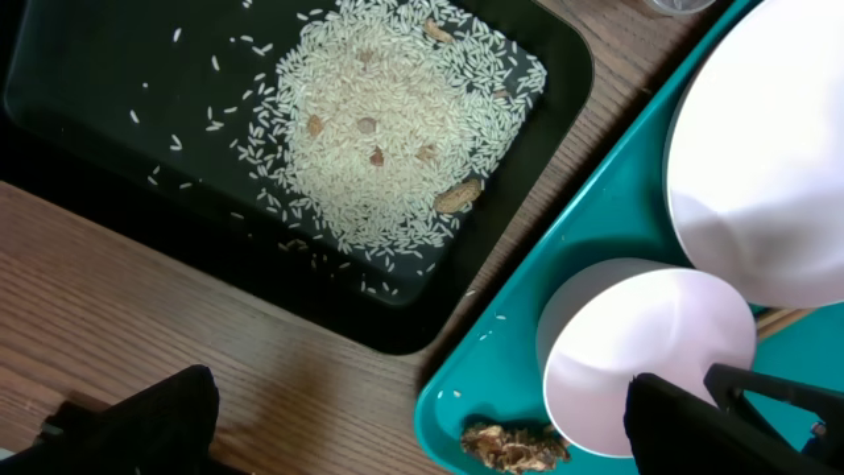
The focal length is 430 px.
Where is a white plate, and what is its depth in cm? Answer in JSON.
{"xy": [754, 176], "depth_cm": 24.8}
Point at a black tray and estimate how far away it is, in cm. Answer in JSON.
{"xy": [86, 48], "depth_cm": 21.6}
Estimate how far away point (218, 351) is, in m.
0.276
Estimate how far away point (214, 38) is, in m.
0.216
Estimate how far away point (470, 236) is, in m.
0.245
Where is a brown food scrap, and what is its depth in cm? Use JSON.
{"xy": [464, 193], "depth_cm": 24.1}
